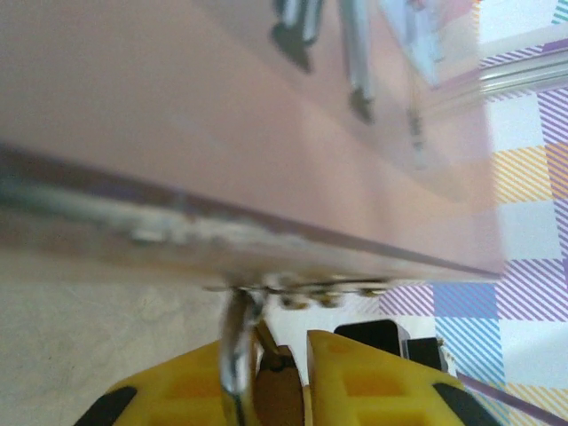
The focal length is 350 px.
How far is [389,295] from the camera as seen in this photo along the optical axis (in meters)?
0.589

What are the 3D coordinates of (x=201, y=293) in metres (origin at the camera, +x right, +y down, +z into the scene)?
(-0.038, 0.039, 0.169)

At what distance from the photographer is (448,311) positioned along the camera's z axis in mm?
547

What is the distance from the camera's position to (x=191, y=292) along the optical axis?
163 mm

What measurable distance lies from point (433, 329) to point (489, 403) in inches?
4.68

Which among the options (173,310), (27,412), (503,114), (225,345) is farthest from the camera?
(503,114)

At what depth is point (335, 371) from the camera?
6.7 centimetres

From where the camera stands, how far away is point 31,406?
9.9cm

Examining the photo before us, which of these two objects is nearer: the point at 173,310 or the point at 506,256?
the point at 173,310

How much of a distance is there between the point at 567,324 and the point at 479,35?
16.77 inches

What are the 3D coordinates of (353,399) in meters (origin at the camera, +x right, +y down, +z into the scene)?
(0.013, 0.031, 0.058)

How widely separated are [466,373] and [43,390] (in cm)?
57.6

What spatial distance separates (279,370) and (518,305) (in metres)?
0.566

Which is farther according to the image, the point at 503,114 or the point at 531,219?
the point at 503,114

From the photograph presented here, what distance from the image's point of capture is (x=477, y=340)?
1.709ft

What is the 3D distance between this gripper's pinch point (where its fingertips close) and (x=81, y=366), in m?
0.070

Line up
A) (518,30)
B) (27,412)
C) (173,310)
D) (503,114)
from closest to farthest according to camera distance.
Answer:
1. (27,412)
2. (173,310)
3. (518,30)
4. (503,114)

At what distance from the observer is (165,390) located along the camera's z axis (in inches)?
2.41

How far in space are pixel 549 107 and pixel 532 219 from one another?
0.181m

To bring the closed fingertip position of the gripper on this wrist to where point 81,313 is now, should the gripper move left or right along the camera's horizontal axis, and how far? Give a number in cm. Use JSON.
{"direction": "left", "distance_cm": 6.6}

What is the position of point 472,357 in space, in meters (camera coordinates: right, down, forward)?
(0.292, 0.216, 0.519)

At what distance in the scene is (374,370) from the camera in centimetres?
6.9

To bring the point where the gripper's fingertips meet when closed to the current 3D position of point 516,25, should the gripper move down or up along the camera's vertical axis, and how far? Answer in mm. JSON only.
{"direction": "up", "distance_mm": 296}

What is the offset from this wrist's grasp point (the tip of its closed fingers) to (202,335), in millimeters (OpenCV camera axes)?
(-38, 23, 75)

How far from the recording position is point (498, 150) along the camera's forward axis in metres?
0.562

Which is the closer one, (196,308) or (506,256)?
(196,308)
